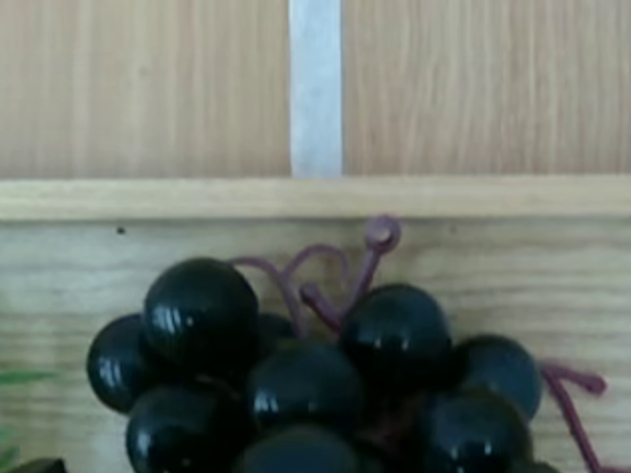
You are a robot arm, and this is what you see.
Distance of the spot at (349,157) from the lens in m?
The photo places the spot at (349,157) at a depth of 0.178 m.
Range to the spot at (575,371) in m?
Seen from the camera, the spot at (575,371) lies at a depth of 0.155 m.
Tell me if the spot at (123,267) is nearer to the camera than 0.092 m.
no
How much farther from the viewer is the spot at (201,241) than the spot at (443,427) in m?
Along the depth axis, the spot at (201,241) lies beyond the spot at (443,427) by 0.052 m.
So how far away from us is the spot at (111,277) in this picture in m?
From the look of it, the spot at (111,277) is 0.180 m from the camera.
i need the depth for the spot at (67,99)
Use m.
The spot at (67,99) lies at roughly 0.194 m from the camera.
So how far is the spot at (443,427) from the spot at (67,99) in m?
Measured in 3D, the distance from the spot at (443,427) to the spot at (67,99) is 0.124 m.
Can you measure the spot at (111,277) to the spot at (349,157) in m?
The spot at (349,157) lies at a distance from the spot at (111,277) of about 0.061 m.
